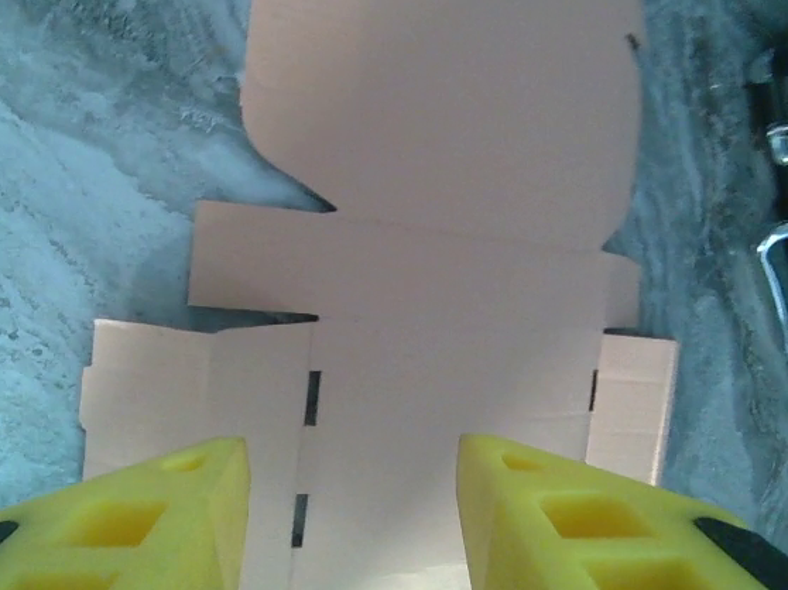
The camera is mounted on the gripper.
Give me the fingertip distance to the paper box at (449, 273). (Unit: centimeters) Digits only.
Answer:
15.2
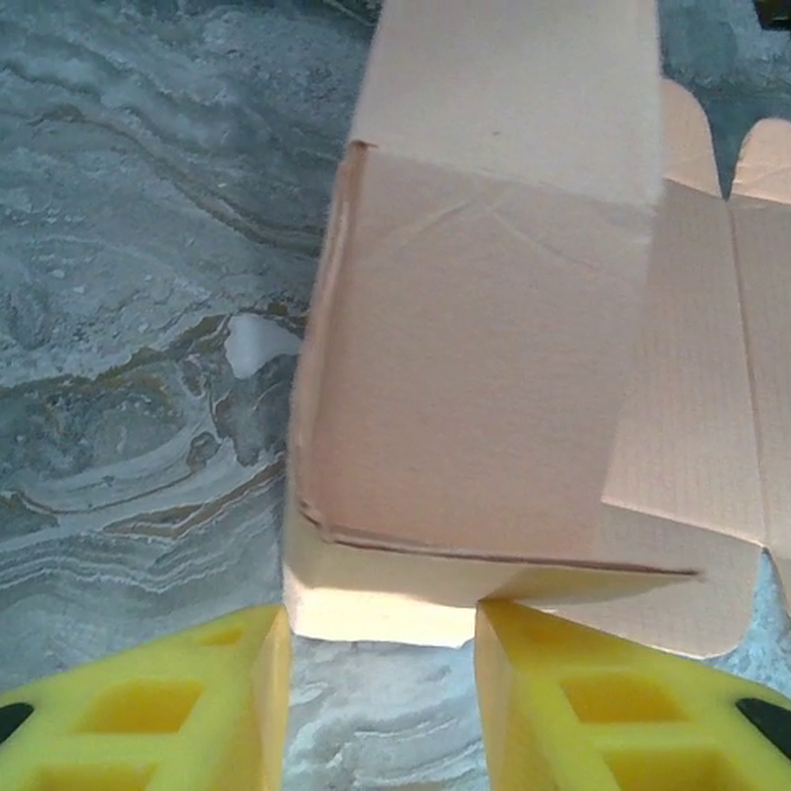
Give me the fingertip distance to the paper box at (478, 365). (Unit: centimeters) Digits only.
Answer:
4.3
